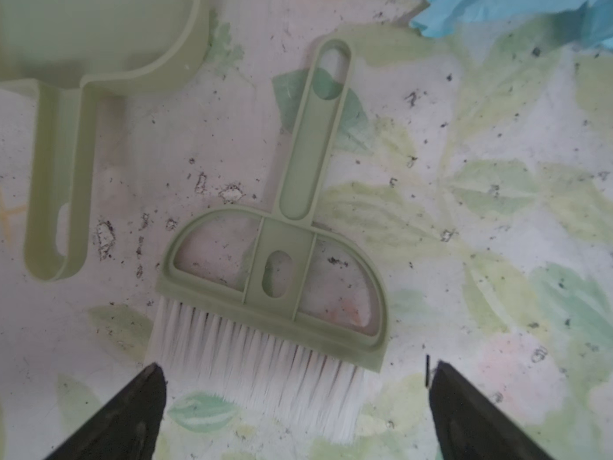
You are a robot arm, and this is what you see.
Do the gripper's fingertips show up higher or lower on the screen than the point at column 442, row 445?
higher

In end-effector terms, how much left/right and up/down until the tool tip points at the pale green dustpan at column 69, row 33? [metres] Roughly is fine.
0.11 m left / 0.10 m up

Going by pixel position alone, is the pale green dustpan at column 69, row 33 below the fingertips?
no

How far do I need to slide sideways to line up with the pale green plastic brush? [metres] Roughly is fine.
0.03 m left

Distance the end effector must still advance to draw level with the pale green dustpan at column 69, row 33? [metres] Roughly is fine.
0.11 m

